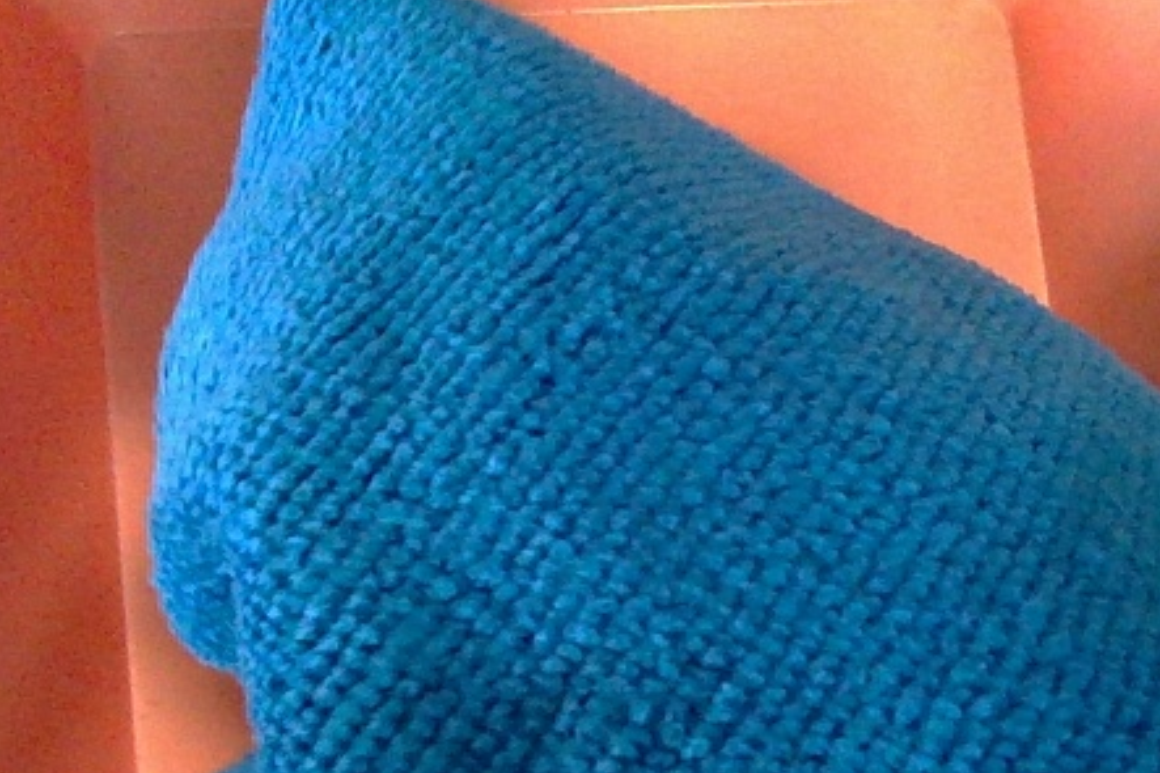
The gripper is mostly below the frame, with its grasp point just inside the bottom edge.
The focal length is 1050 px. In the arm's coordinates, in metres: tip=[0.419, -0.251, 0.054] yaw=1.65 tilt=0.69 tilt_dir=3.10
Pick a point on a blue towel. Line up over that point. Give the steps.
Blue towel: pixel (765, 651)
Where the gripper would land: (742, 765)
Error right in the picture ≈ -0.005 m (as if seen from straight overhead; perspective puts the point's pixel right of the landing spot)
Error up in the picture ≈ 0.009 m
Picture right, in the arm's axes = (cos(yaw), sin(yaw)) = (cos(1.65), sin(1.65)) = (-0.079, 0.997)
Picture up, in the arm's axes = (-sin(yaw), cos(yaw)) = (-0.997, -0.079)
Move = error right × picture right + error up × picture up = -0.005 × (-0.079, 0.997) + 0.009 × (-0.997, -0.079) = (-0.009, -0.006) m
Target = tip + move = (0.419, -0.251) + (-0.009, -0.006) = (0.410, -0.257) m
Distance to move = √((-0.009)² + (-0.006)²) = 0.011 m
Lined up before moving (within 0.02 m)? 0.011 < 0.02, so yes
